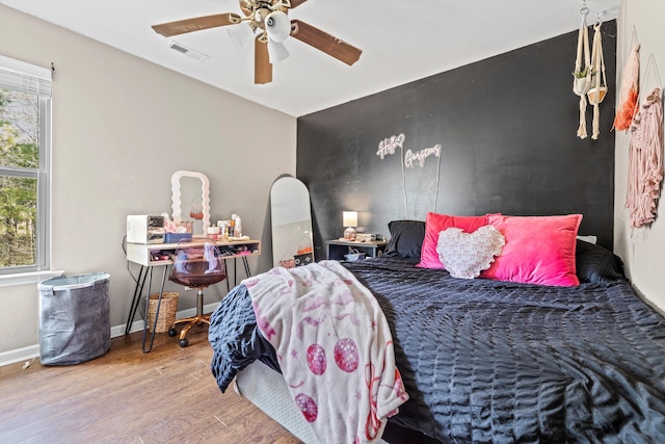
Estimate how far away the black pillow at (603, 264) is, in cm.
179.5
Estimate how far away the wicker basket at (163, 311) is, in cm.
273.0
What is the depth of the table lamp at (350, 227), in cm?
354.3
